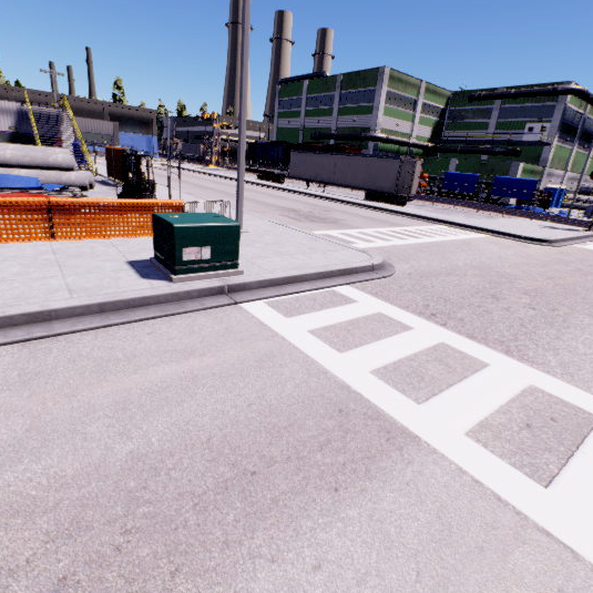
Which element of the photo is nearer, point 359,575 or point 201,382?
point 359,575

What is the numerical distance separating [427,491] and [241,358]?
9.16 ft

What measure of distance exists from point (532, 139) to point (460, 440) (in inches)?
2223

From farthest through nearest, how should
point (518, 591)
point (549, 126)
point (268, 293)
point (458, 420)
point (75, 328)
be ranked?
point (549, 126) > point (268, 293) > point (75, 328) > point (458, 420) > point (518, 591)

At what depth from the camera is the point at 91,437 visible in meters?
3.46

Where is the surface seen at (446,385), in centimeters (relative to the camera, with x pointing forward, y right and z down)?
(478, 203, 119)

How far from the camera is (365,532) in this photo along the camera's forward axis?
278cm

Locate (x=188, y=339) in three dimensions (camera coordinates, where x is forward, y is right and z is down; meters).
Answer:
(5.35, -1.59, 0.64)

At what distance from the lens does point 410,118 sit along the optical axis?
1978 inches

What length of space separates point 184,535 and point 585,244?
76.3 feet

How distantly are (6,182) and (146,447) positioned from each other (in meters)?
17.2

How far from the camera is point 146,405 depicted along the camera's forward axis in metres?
3.94

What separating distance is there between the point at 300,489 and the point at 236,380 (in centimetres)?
171

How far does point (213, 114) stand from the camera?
6060 cm

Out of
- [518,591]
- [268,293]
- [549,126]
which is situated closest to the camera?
[518,591]

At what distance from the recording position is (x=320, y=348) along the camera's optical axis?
544cm

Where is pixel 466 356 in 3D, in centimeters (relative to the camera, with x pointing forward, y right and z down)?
(560, 271, 95)

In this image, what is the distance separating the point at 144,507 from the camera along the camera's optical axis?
9.33 feet

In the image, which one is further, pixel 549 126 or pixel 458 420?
pixel 549 126

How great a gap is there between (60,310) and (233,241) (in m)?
3.22

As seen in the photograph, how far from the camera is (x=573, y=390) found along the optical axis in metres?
4.92

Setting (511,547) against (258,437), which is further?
(258,437)

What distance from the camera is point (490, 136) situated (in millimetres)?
47125
